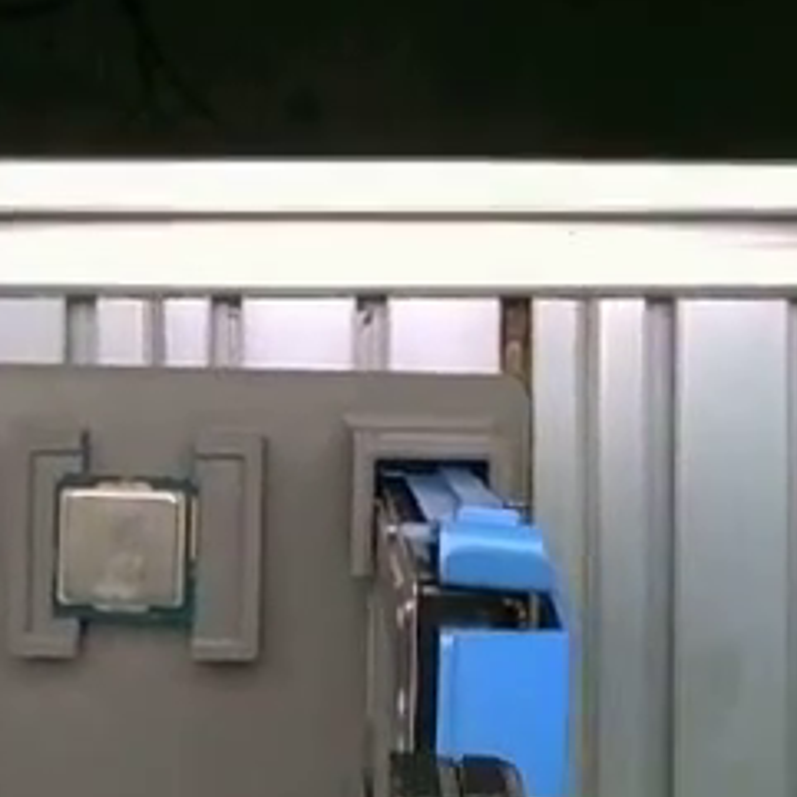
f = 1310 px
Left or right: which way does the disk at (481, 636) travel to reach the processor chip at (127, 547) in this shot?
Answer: Left
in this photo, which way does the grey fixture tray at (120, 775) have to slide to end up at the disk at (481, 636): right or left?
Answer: Right
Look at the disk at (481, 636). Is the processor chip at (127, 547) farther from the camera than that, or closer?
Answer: Farther
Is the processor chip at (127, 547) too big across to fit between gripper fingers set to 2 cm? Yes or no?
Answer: Yes
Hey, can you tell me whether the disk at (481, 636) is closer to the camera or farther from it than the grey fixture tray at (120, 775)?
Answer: Closer
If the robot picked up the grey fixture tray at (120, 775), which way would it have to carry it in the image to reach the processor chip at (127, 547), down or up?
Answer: Up
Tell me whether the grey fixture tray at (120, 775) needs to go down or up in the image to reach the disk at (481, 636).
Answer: Up
